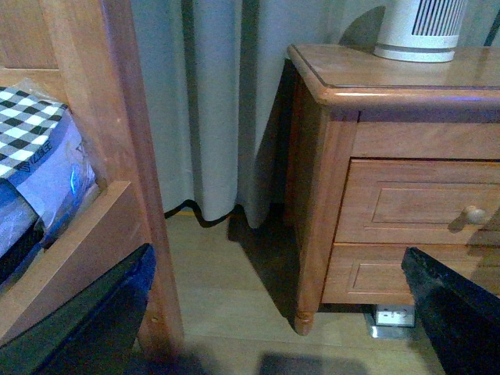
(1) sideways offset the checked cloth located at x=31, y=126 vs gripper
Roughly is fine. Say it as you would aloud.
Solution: left: twenty centimetres
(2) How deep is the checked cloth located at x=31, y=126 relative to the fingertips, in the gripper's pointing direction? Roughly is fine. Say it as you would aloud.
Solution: eighteen centimetres
